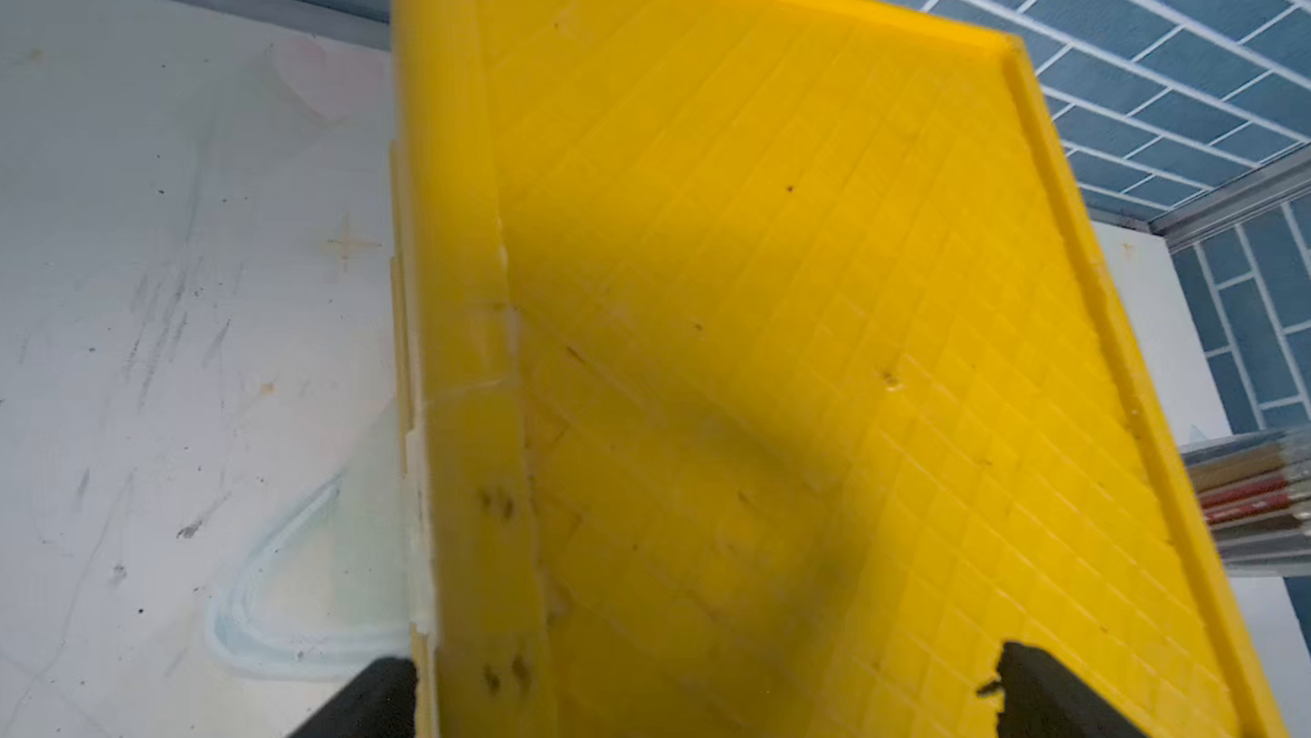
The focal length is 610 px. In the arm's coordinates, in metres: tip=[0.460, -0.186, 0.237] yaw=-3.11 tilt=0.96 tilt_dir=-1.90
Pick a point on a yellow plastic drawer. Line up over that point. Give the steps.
Yellow plastic drawer: at (789, 445)
Spot straight below the gripper: (702, 659)
Offset right in the picture ≈ 0.017 m
Offset up in the picture ≈ 0.033 m
Picture right, in the arm's axes = (cos(yaw), sin(yaw)) = (cos(-3.11), sin(-3.11)) = (-1.000, -0.032)
Picture up, in the arm's axes = (-sin(yaw), cos(yaw)) = (0.032, -1.000)
Move = offset right × picture right + offset up × picture up = 0.017 × (-1.000, -0.032) + 0.033 × (0.032, -1.000) = (-0.016, -0.034) m
Target = tip + move = (0.460, -0.186) + (-0.016, -0.034) = (0.444, -0.220) m
Length of the move = √((-0.016)² + (-0.034)²) = 0.038 m
Lined up before moving (within 0.02 m)? 0.038 ≥ 0.02, so no
